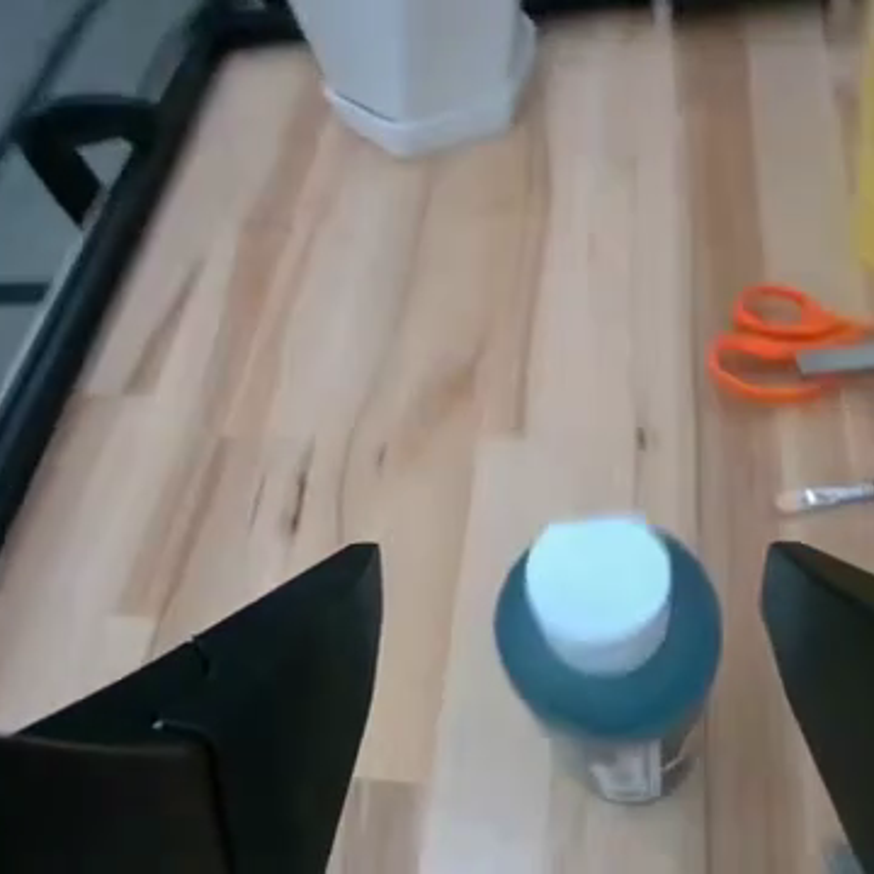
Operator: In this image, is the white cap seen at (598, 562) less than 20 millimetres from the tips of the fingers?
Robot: No.
